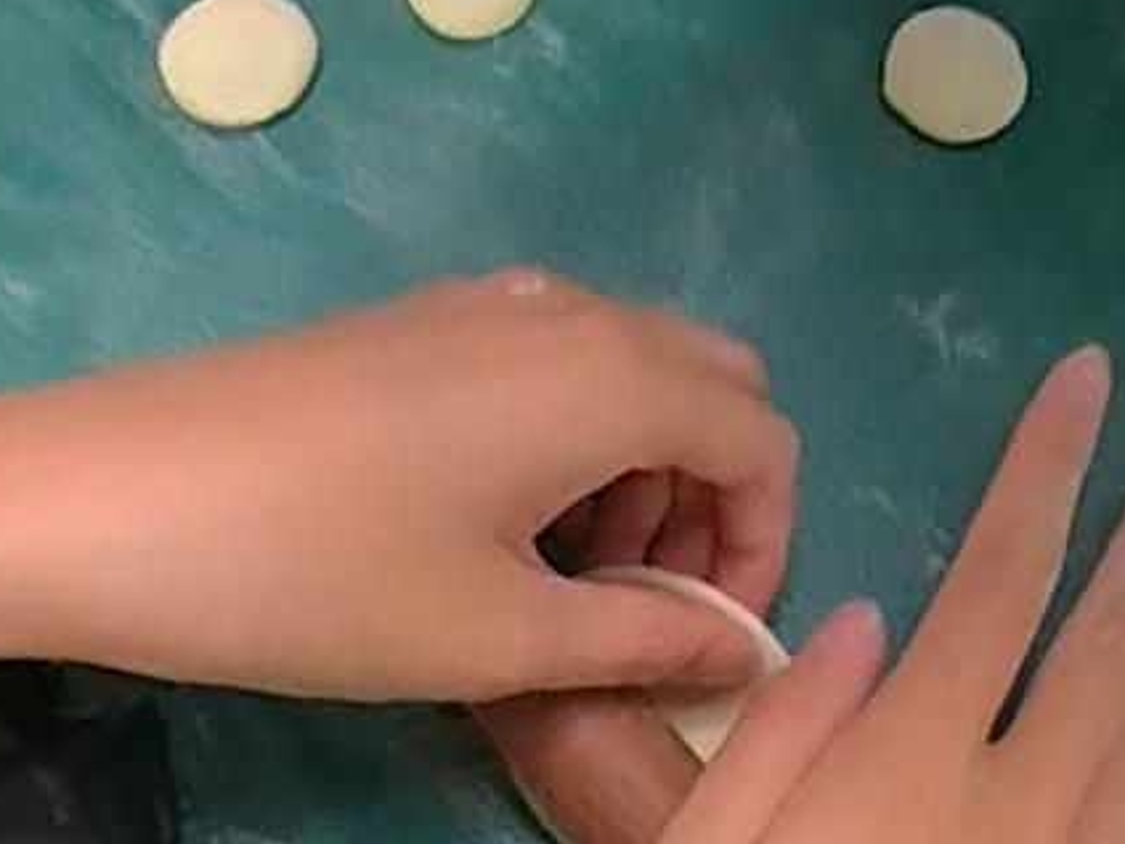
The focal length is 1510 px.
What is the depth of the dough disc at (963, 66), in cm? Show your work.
Endpoints: (880, 74), (1029, 74)
Real size ≈ 3.0 cm
Size in pixels = 1029 − 880 = 149 px
Distance = focal length × real size ÷ size in pixels = 1510 × 3.0 ÷ 149 = 30.4 cm
